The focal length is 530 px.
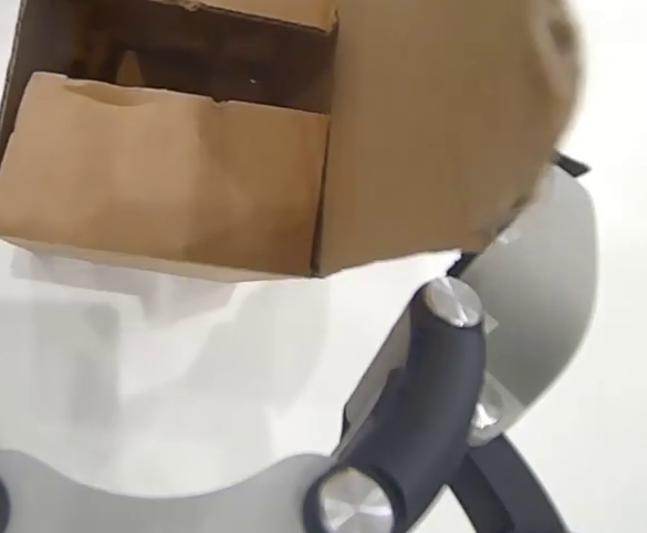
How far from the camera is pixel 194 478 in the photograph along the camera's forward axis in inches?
7.88

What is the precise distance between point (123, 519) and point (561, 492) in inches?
8.93

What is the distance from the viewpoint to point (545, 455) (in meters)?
0.250

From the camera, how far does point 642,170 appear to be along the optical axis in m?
0.276

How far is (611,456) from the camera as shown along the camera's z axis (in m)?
0.260

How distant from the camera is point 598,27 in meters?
0.275

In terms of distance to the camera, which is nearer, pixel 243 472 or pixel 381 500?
pixel 381 500

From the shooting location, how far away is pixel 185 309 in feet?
0.658

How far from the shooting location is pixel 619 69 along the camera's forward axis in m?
0.277

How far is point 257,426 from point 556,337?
0.469 ft

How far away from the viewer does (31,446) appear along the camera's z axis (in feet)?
0.591

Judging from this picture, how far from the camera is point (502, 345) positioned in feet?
0.287

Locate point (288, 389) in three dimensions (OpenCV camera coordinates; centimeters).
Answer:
(-1.6, 4.6, 21.4)

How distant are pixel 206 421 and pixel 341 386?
5.2cm

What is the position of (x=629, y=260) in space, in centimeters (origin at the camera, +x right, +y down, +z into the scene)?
(12.9, -0.4, 27.0)

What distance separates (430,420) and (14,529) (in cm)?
5.1

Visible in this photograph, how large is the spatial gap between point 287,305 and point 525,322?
13.5 cm

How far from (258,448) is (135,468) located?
0.146 feet

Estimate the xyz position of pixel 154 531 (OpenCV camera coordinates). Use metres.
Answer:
(-0.019, 0.029, 0.062)
